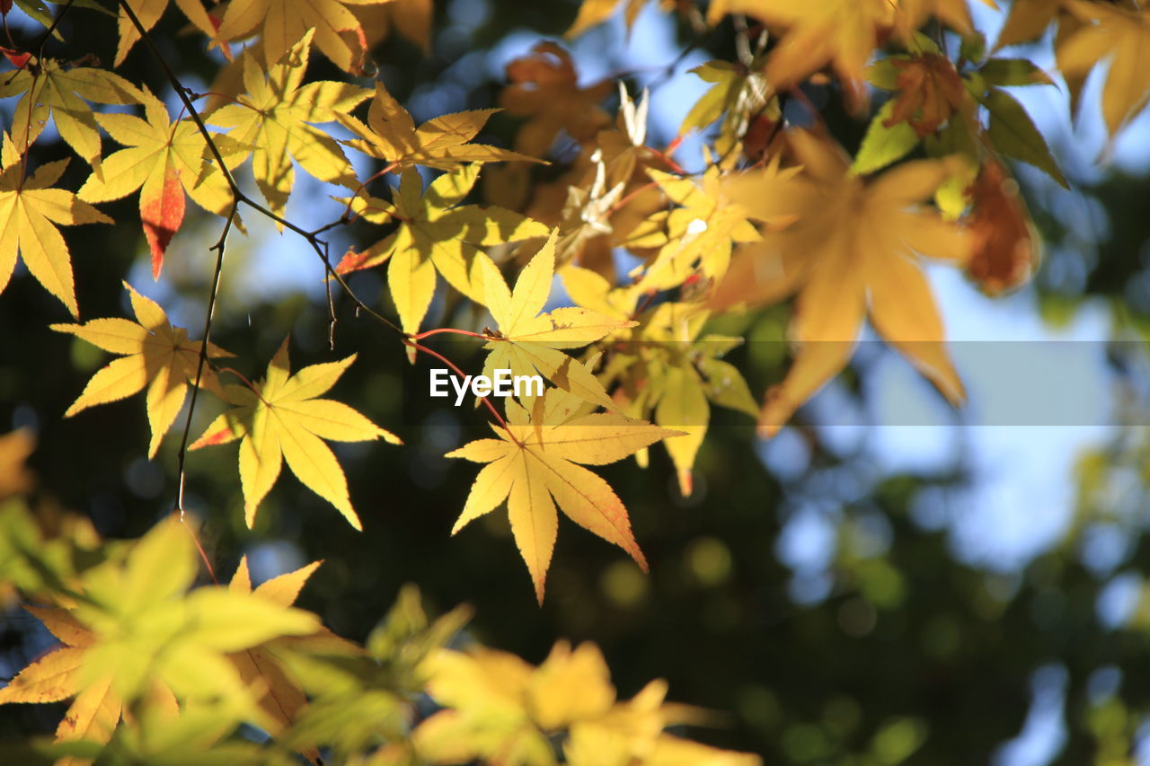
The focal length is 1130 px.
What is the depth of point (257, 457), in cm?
36.2
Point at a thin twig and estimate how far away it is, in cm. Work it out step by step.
Position in the image: (204, 351)
Edge pixels: (181, 516), (234, 199)
Span in pixels = sqrt((234 - 181)^2 + (516 - 199)^2) = 321 px
Actual span: about 10.0 cm
Distance = focal length * actual span / span in pixels = 1130 * 10.0 / 321 = 35.2 cm
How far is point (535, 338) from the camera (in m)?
0.321
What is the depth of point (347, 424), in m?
0.357
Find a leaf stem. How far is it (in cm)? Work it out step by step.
Position in the image: (447, 331)
Edge pixels: (411, 336), (487, 336)
Span in pixels = 487 - 411 = 76 px
Actual span: about 2.2 cm
Distance = focal length * actual span / span in pixels = 1130 * 2.2 / 76 = 32.7 cm
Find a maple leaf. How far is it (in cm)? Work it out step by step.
Position in the image: (846, 266)
Edge pixels: (835, 146), (844, 365)
Span in pixels = sqrt((844 - 835)^2 + (365 - 146)^2) = 219 px
Actual span: about 4.4 cm
Distance = focal length * actual span / span in pixels = 1130 * 4.4 / 219 = 22.7 cm
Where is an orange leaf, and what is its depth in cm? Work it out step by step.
Position in the image: (161, 213)
Edge pixels: (154, 278), (169, 161)
Span in pixels = sqrt((169 - 154)^2 + (278 - 161)^2) = 118 px
Actual span: about 3.9 cm
Distance = focal length * actual span / span in pixels = 1130 * 3.9 / 118 = 37.3 cm
